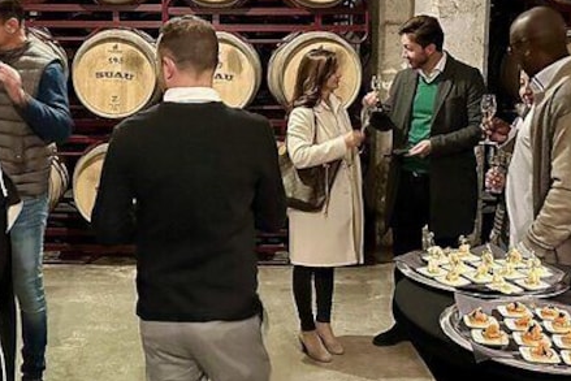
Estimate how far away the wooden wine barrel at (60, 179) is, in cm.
541.8
